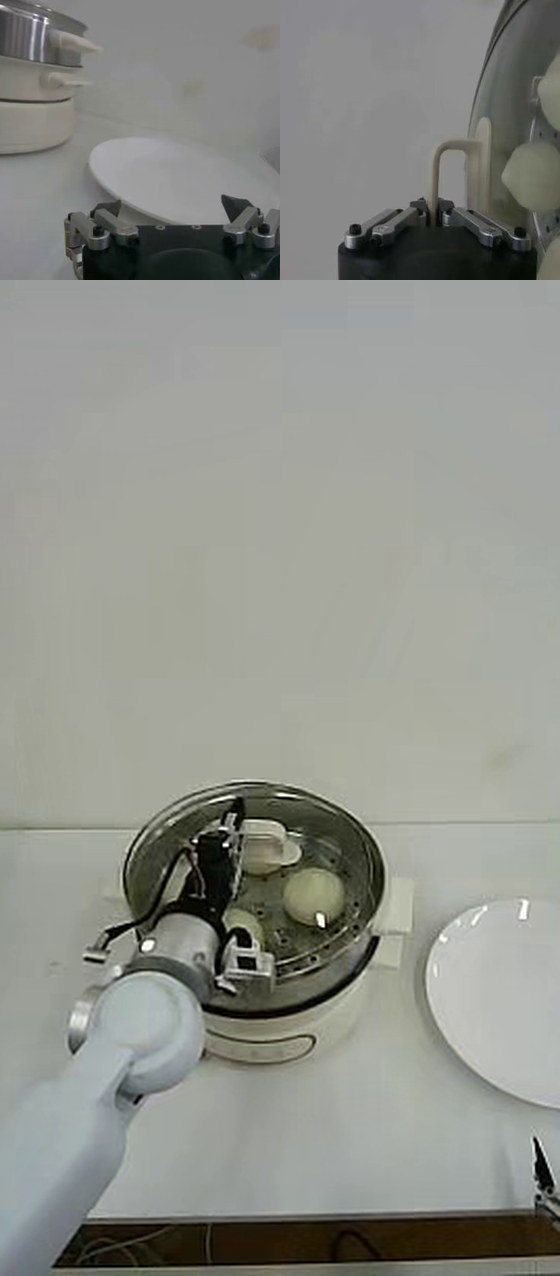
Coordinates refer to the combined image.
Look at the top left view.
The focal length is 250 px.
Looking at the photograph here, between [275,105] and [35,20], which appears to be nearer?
[35,20]

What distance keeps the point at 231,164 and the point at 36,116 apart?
39.0cm

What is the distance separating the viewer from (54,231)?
0.27 metres

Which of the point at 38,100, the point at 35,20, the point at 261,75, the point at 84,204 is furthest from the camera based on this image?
the point at 261,75

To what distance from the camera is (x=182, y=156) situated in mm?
536

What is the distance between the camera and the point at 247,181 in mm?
463

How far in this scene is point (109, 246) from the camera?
0.14 metres

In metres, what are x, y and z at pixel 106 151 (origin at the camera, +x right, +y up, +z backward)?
(-0.057, -0.020, -0.450)

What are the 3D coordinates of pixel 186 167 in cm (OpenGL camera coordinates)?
(9.4, -5.5, -49.4)

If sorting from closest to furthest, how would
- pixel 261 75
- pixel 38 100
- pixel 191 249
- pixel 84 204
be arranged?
pixel 191 249, pixel 84 204, pixel 38 100, pixel 261 75

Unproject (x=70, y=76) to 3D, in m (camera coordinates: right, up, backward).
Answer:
(-0.112, 0.103, -0.418)

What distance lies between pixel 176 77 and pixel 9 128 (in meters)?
0.48

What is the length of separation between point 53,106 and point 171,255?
35.8 centimetres

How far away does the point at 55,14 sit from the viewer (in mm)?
380

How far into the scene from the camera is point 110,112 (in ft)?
2.52

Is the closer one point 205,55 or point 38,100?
point 38,100

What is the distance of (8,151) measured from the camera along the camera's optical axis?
0.40 meters

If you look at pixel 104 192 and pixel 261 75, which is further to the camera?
pixel 261 75

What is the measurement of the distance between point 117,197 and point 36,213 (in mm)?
92

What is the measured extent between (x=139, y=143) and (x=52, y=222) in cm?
27.7

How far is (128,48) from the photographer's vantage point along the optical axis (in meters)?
0.72

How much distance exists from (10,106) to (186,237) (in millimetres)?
329

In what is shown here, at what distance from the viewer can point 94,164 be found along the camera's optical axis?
38.3 centimetres
